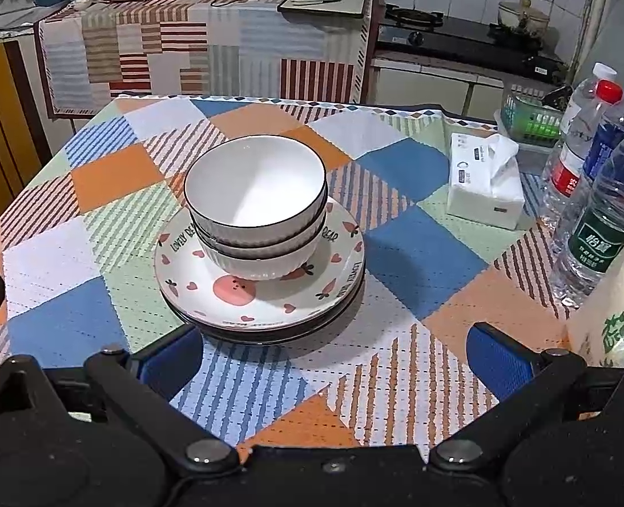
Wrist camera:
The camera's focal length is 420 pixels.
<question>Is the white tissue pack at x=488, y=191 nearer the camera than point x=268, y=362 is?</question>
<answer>No.</answer>
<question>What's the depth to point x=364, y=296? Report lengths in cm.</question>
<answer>Roughly 41.9 cm.</answer>
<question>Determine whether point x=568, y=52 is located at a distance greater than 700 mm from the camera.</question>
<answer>Yes.</answer>
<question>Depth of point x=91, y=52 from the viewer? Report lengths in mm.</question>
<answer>Close to 1381 mm.</answer>
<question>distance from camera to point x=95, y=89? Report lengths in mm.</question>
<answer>Point x=95, y=89 sits about 1492 mm away.</answer>
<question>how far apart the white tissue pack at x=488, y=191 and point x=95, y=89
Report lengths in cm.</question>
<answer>Around 161.5 cm.</answer>
